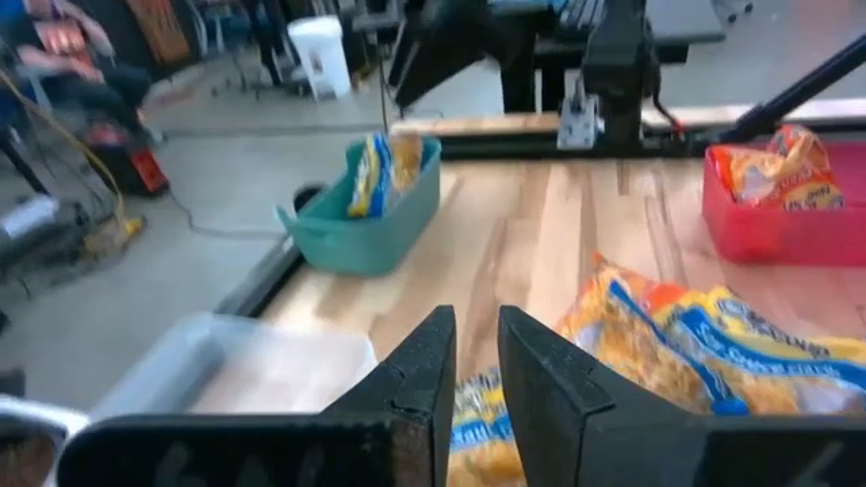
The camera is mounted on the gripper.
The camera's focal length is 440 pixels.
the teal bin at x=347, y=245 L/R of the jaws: left
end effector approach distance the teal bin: 33 cm
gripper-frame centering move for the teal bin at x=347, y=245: left: 10 cm / down: 10 cm
